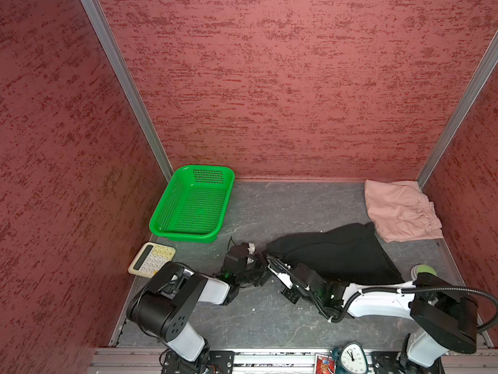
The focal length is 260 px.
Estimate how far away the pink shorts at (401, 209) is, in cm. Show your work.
Edges: (367, 212), (435, 206)
Actual size ~ 28.9 cm
Apparent size = sqrt((435 - 367)**2 + (212 - 206)**2) = 68 px
Depth = focal length * actual size / apparent size = 260 * 28.9 / 68 = 110.5 cm
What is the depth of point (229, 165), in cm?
120.0
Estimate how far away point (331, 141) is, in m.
1.085
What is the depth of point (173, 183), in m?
1.117
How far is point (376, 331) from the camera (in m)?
0.823
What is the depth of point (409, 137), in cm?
108.7
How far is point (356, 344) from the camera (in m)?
0.749
